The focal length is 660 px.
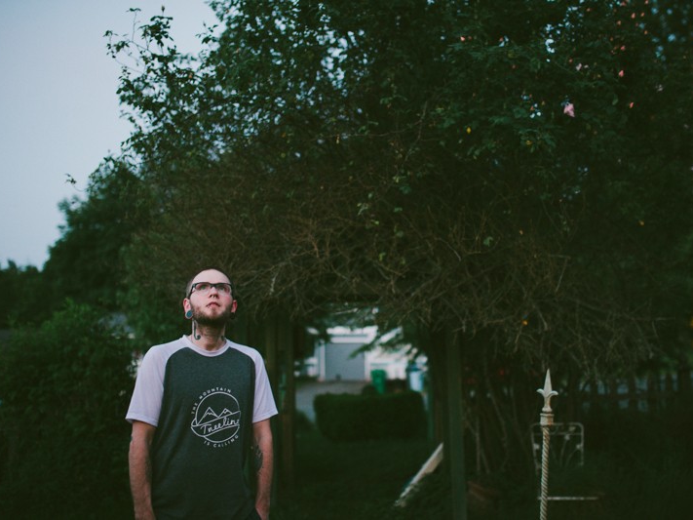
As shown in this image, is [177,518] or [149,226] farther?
[149,226]

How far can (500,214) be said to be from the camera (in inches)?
246

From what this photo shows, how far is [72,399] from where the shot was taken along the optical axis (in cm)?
711

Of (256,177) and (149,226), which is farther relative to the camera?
(149,226)

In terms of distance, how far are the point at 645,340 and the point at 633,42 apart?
280cm

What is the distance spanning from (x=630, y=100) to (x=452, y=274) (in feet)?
7.76

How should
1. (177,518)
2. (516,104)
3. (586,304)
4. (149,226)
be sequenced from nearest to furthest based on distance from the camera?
1. (177,518)
2. (516,104)
3. (586,304)
4. (149,226)

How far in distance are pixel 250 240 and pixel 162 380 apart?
362cm

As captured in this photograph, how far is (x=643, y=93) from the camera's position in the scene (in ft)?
20.3

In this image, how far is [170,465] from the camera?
9.39ft

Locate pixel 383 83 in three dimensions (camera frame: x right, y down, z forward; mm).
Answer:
(311, -1481, 5576)

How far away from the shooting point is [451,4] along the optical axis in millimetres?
5767

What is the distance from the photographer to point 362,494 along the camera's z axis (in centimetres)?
835

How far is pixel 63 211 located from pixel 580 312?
70.2ft

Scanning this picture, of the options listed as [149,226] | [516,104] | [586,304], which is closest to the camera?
[516,104]

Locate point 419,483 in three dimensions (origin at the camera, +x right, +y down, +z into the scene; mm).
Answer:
(783, 2389, 7099)

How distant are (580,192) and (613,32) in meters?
1.58

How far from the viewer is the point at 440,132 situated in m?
5.71

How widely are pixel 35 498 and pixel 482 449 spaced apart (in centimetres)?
475

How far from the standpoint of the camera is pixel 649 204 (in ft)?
21.3

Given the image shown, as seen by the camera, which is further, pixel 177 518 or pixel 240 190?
pixel 240 190

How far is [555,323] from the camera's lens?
6233mm

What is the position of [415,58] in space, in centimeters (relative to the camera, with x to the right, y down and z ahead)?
(64, -186, 611)
